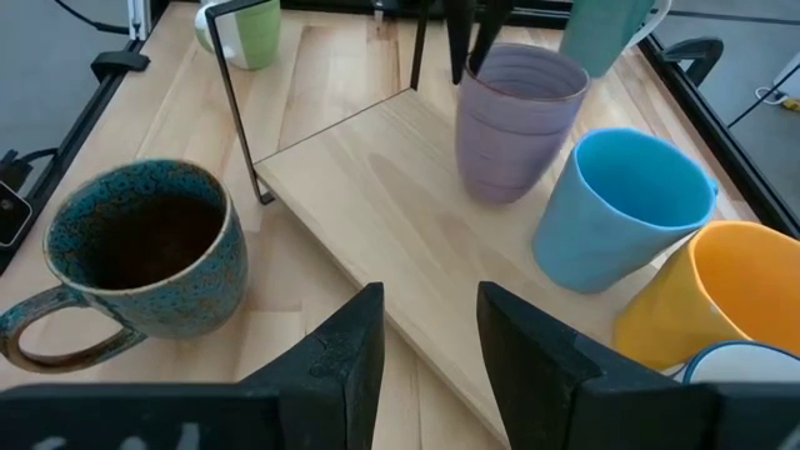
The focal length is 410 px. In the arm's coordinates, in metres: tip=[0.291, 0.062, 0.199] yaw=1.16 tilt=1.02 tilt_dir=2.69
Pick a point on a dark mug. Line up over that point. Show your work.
Dark mug: at (138, 250)
Spot straight below the gripper: (387, 442)
Offset right in the picture ≈ -0.183 m
Offset up in the picture ≈ 0.107 m
Picture right, in the arm's axes = (cos(yaw), sin(yaw)) = (cos(1.16), sin(1.16)) = (0.399, 0.917)
Picture up, in the arm's axes = (-sin(yaw), cos(yaw)) = (-0.917, 0.399)
Move = offset right × picture right + offset up × picture up = -0.183 × (0.399, 0.917) + 0.107 × (-0.917, 0.399) = (-0.171, -0.125) m
New position = tip + move = (0.291, 0.062) + (-0.171, -0.125) = (0.120, -0.063) m
Distance to move = √((-0.171)² + (-0.125)²) = 0.212 m
Lined up already (within 0.02 m)? 0.212 ≥ 0.02, so no
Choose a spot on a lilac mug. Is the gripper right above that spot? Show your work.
Lilac mug: at (518, 119)
Spot straight below the gripper: (387, 442)
Offset right in the picture ≈ 0.073 m
Offset up in the picture ≈ 0.169 m
Picture right, in the arm's axes = (cos(yaw), sin(yaw)) = (cos(1.16), sin(1.16)) = (0.399, 0.917)
Picture up, in the arm's axes = (-sin(yaw), cos(yaw)) = (-0.917, 0.399)
Move = offset right × picture right + offset up × picture up = 0.073 × (0.399, 0.917) + 0.169 × (-0.917, 0.399) = (-0.126, 0.134) m
New position = tip + move = (0.291, 0.062) + (-0.126, 0.134) = (0.165, 0.196) m
Distance to move = √((-0.126)² + 0.134²) = 0.184 m
Lined up (within 0.02 m)? 0.184 ≥ 0.02, so no
